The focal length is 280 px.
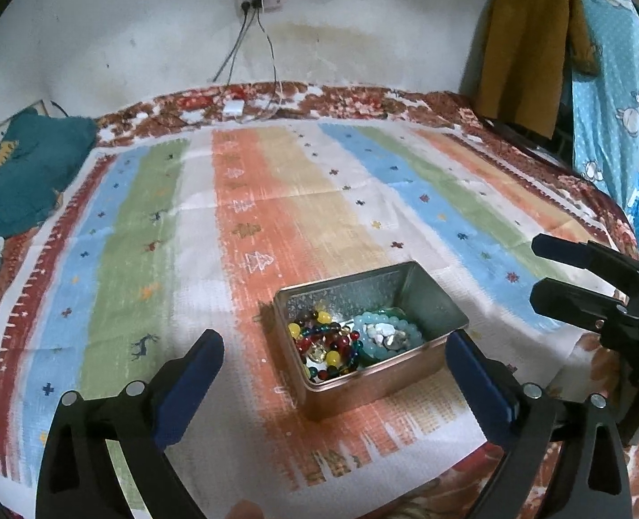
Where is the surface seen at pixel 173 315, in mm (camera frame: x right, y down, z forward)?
(-156, 60, 261)

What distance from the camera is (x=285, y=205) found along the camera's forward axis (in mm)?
438

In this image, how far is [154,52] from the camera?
0.686 m

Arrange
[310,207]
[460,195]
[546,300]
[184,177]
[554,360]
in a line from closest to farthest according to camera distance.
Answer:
[546,300]
[554,360]
[310,207]
[184,177]
[460,195]

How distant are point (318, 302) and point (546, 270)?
410 millimetres

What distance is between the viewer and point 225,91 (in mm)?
886

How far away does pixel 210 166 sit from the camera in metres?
0.527

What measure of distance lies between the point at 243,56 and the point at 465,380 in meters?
1.182

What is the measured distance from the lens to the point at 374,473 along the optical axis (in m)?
0.161

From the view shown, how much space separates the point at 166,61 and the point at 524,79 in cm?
151.2

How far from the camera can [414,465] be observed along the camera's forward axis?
16.5 cm

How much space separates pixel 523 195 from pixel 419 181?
35.7cm

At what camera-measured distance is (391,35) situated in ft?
2.977

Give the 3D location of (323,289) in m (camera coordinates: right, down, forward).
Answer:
(0.003, 0.027, 0.241)

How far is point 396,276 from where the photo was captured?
0.860ft

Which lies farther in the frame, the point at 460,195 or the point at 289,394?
the point at 460,195

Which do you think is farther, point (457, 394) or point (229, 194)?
point (229, 194)

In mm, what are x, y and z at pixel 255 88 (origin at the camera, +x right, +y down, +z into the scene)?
(-259, -669, 913)

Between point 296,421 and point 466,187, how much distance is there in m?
0.597

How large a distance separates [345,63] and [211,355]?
4.118ft

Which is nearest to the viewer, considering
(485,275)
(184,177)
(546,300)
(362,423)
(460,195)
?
(546,300)

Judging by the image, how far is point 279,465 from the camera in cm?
16.4
